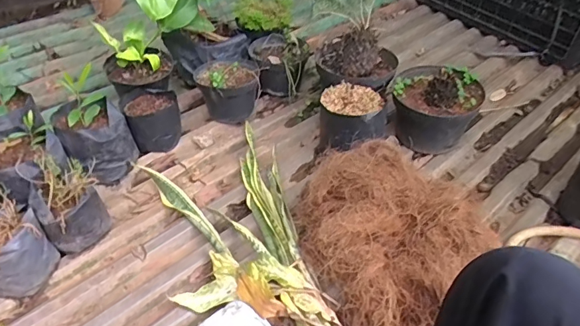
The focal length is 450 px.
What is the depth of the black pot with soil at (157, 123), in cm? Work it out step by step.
Edge pixels: (143, 88), (143, 154)
Actual size ≈ 16.3 cm
Size in pixels = 154 - 88 = 66 px
Depth = focal length · actual size / size in pixels = 450 · 16.3 / 66 = 111.1 cm
